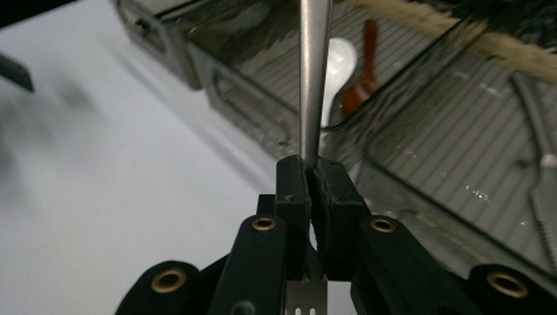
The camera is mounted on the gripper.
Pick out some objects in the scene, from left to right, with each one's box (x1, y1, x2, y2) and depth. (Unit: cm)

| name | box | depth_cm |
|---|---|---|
| clear plastic bin | [112, 0, 209, 89] | 24.9 |
| clear plastic bin | [188, 0, 434, 158] | 30.6 |
| white spoon | [321, 38, 357, 127] | 28.1 |
| brown wooden spoon | [342, 20, 380, 117] | 25.5 |
| clear plastic bin | [357, 54, 557, 281] | 23.1 |
| gray knife | [511, 72, 557, 273] | 20.6 |

